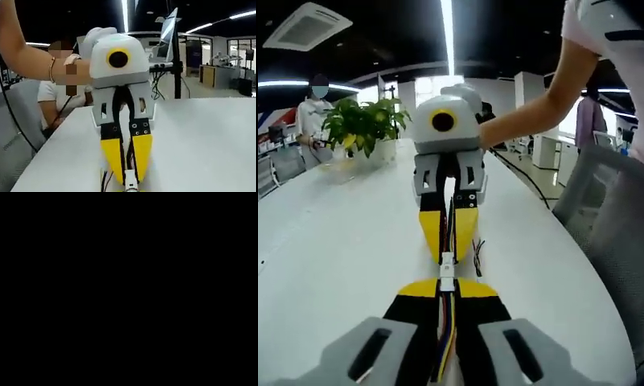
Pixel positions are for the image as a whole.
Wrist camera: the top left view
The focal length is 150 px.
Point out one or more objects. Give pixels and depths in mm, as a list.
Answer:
- connector (130, 182): 122 mm

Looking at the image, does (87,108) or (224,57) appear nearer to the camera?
(87,108)

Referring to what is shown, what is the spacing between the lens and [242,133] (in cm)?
30.3

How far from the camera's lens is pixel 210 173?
0.644 ft

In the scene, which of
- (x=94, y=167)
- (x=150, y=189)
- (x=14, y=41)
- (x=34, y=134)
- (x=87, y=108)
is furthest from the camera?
(x=87, y=108)

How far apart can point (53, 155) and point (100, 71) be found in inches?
8.71

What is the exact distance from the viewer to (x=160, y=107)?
0.531 meters

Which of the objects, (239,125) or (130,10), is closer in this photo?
(239,125)

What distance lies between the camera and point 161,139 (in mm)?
320

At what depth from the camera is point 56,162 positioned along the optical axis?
0.844 ft

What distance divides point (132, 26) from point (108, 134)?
6.086 meters

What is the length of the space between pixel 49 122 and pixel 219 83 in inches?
197.80

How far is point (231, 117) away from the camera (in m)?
0.404

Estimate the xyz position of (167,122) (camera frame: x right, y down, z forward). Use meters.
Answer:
(0.109, 0.072, 0.404)

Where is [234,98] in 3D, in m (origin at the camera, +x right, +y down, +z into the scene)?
(0.536, -0.015, 0.630)

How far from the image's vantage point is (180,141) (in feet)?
0.997

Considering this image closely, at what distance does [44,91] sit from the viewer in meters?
0.740

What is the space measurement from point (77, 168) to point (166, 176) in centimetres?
15.8
